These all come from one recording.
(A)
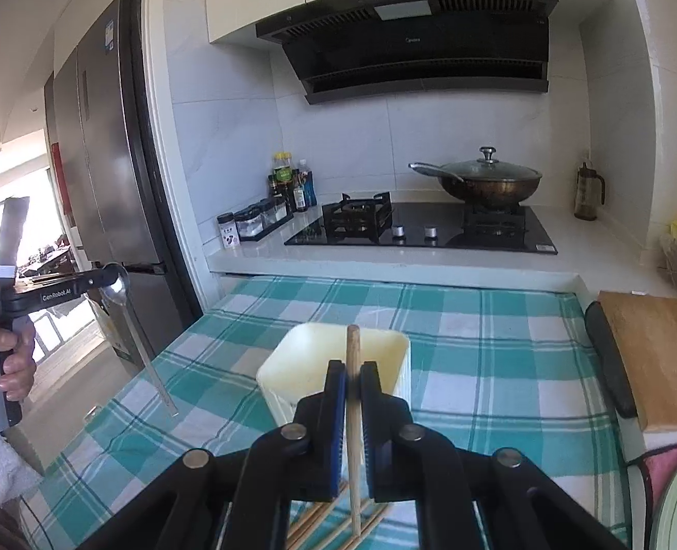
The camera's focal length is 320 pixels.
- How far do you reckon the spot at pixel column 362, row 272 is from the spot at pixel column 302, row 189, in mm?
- 622 mm
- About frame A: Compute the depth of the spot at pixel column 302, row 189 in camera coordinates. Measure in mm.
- 1232 mm
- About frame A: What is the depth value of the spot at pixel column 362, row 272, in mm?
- 748 mm
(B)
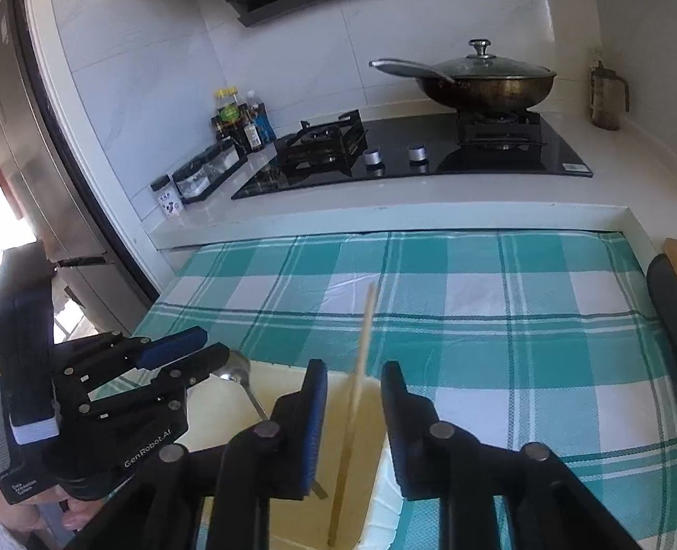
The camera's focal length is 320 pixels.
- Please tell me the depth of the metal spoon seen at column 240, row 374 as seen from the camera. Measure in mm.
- 215 mm
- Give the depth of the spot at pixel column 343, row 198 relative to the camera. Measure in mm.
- 539 mm
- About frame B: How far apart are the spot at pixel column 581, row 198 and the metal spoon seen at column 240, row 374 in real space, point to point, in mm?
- 505 mm
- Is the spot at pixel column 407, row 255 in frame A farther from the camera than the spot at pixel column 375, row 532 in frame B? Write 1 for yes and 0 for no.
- 1
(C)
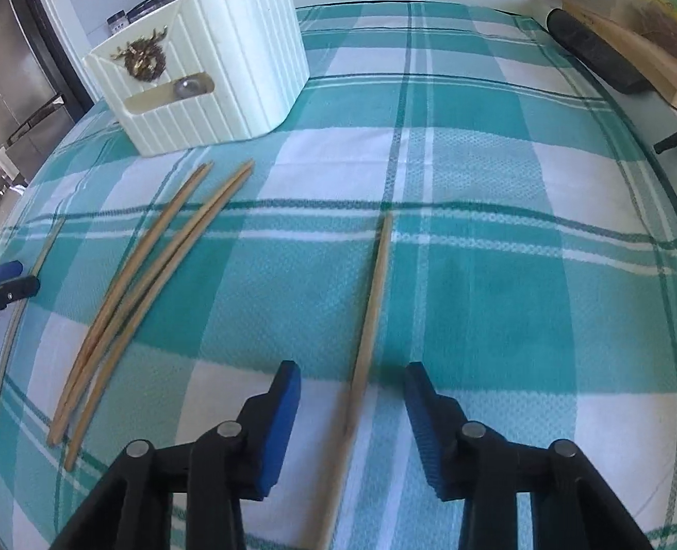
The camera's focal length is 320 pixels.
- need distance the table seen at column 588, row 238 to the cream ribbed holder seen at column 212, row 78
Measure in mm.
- 253 mm
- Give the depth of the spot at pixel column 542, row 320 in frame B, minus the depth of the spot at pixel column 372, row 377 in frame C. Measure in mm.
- 189 mm
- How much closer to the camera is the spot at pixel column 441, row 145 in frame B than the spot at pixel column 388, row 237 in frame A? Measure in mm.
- 244 mm
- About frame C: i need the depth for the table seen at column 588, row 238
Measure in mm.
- 135 mm
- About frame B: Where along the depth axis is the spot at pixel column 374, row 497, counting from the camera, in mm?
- 138 mm
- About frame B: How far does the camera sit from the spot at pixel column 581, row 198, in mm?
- 368 mm
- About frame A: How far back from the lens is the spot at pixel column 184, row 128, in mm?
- 794 mm
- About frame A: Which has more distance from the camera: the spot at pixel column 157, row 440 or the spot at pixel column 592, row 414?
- the spot at pixel column 157, row 440
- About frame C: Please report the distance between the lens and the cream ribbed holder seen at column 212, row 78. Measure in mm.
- 171 mm
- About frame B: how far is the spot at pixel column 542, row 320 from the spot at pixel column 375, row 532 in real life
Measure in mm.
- 295 mm
